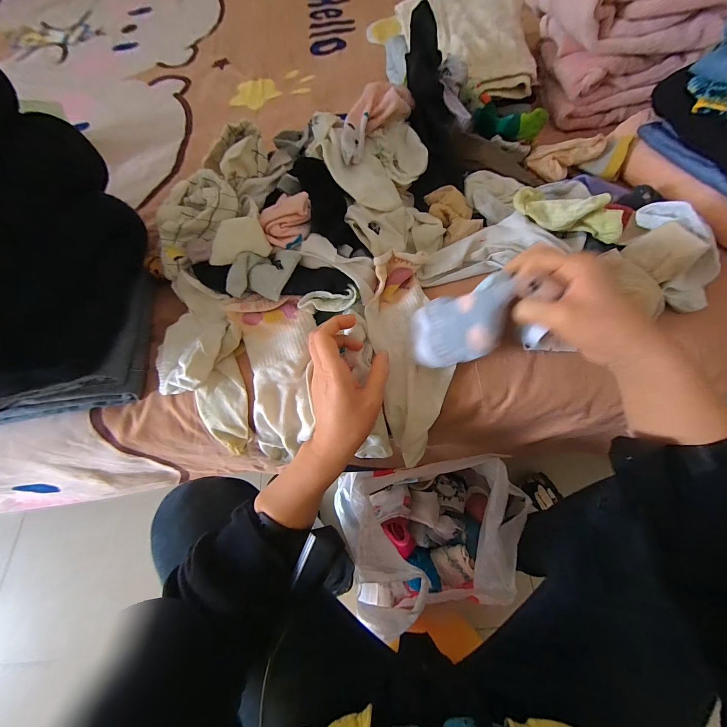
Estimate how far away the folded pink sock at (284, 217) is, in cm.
35.3
